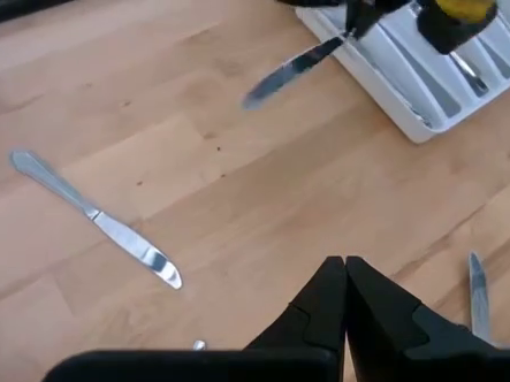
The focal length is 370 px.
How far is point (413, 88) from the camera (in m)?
0.458
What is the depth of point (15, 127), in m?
0.384
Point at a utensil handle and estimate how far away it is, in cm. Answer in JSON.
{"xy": [29, 165], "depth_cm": 36.9}
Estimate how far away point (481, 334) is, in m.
0.373
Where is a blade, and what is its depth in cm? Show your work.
Location: (121, 234)
Edge pixels: (97, 215), (181, 280)
Size in pixels = √((181 - 97)² + (280 - 215)²) = 106 px
True size ≈ 10.5 cm
Depth = focal length × true size / size in pixels = 370 × 10.5 / 106 = 36.7 cm
